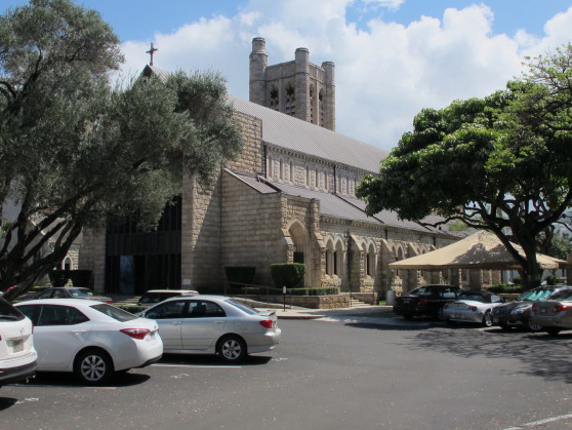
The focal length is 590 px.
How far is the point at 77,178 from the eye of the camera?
1493 centimetres

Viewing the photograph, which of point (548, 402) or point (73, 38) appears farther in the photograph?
point (73, 38)

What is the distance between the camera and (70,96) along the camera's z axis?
50.7 feet

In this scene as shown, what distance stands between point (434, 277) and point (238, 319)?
121 feet

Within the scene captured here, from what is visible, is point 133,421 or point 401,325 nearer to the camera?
point 133,421

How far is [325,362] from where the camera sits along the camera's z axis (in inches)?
483

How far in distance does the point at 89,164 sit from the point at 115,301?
18347 millimetres

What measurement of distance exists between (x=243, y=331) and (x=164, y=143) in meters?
5.62

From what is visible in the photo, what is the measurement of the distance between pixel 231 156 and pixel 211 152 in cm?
217

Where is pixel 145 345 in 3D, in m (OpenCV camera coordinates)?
(-2.29, 2.11, 9.58)

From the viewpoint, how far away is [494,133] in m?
21.7

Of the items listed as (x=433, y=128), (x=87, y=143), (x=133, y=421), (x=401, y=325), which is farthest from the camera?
(x=433, y=128)

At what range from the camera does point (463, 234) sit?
54.3 m

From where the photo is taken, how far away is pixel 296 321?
22288mm

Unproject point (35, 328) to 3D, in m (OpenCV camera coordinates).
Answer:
(-4.10, 1.86, 9.69)

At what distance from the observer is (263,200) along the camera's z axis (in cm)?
3260

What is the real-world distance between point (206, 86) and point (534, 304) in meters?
11.9

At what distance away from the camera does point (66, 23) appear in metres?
15.2

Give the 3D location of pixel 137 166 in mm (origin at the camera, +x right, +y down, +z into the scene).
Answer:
(-3926, -1278, 15636)

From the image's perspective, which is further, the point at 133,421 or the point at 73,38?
the point at 73,38

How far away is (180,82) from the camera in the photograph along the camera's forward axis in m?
18.2

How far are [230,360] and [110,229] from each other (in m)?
26.6

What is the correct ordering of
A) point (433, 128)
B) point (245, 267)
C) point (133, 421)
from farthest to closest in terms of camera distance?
point (245, 267) > point (433, 128) > point (133, 421)
